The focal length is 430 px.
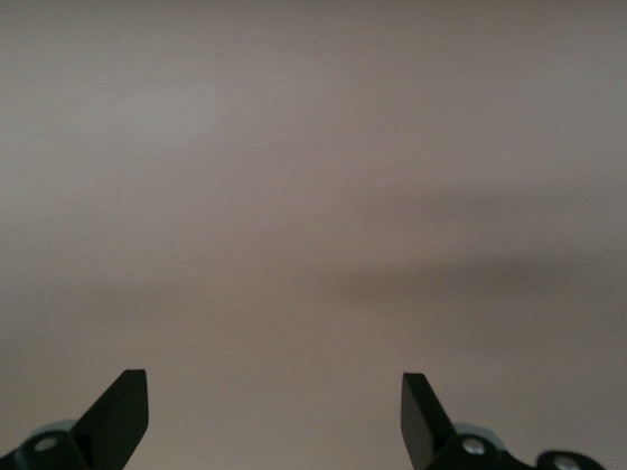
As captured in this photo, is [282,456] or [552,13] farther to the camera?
[282,456]

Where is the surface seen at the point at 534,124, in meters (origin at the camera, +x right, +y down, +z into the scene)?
(0.214, -0.107, 0.418)

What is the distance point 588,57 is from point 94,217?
0.522m

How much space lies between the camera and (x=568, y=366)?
0.465m

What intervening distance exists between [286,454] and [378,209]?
1.006ft

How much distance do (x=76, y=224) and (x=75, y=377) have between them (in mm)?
185

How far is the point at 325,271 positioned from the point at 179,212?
0.167 m

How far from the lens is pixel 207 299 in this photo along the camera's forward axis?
18.76 inches

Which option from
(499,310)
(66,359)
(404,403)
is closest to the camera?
(404,403)

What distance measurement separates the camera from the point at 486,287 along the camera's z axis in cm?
45.4

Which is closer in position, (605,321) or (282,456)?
(605,321)

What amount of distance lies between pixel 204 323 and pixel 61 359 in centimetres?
18.2

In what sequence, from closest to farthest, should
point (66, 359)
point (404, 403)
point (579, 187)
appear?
1. point (404, 403)
2. point (579, 187)
3. point (66, 359)

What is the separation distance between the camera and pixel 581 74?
0.406 meters

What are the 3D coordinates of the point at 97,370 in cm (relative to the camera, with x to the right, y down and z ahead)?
(-25.2, 15.9, 50.3)

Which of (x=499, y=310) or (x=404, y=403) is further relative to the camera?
(x=499, y=310)

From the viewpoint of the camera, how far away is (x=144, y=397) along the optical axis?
150 mm

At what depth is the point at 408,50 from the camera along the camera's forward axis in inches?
16.20

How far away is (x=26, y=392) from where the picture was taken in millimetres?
516

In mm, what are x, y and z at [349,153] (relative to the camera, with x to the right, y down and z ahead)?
(36, -82, 435)

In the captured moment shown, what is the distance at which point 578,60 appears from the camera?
404 millimetres

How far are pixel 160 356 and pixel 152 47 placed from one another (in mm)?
334

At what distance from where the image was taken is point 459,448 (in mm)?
106
